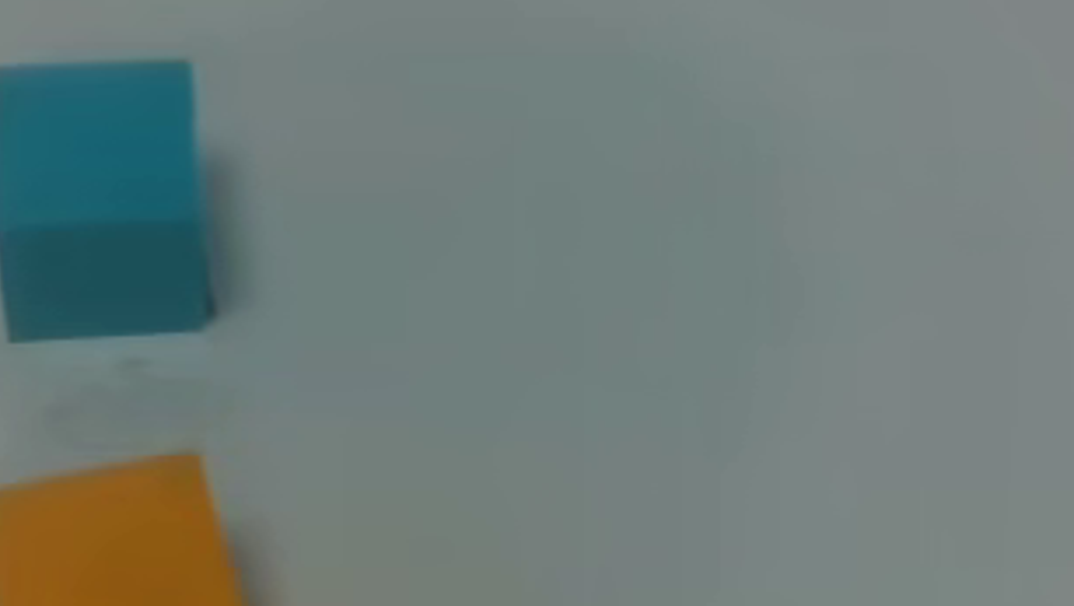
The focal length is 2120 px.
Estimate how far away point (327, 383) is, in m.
0.440
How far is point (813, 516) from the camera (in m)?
0.429
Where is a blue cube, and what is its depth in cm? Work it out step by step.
Location: (96, 145)
Endpoints: (90, 66), (107, 335)
Size in the image = √((107 - 90)² + (335 - 66)²) = 270 px
Real size ≈ 5.5 cm
Depth = focal length · real size / size in the image = 2120 · 5.5 / 270 = 43.2 cm
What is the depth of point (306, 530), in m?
0.417
